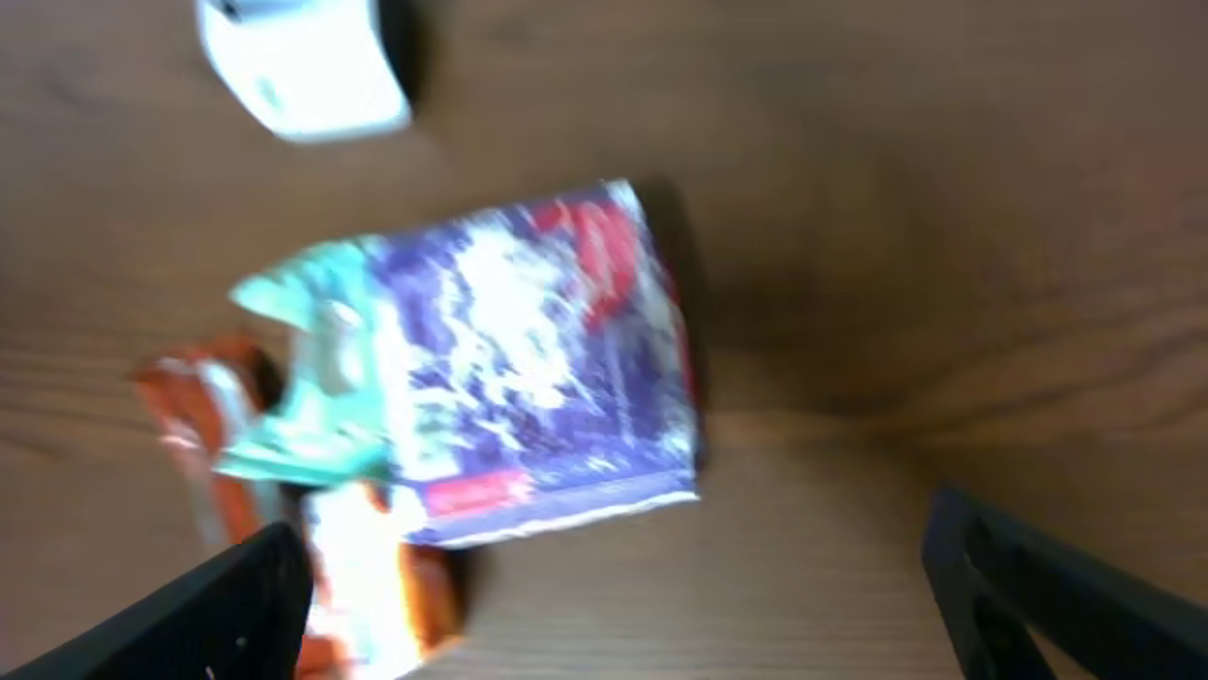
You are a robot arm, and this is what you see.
Using only one horizontal arrow key, which one, left or right, walks a crosshair from the purple snack pack onto the white barcode scanner?
Answer: Left.
Suppose a detector swapped the horizontal pixel positions of the purple snack pack and the white barcode scanner, with x growing rightward. Would the x-value it gives the purple snack pack be too small or too large?
Answer: Too small.
In OpenGL-style texture coordinates with v = 0 at the bottom of the image, which has the smaller v, the purple snack pack or the white barcode scanner?
Answer: The purple snack pack.
If this image loads line by line from the bottom up, which of the purple snack pack or the white barcode scanner appears on screen first?
Answer: The purple snack pack.
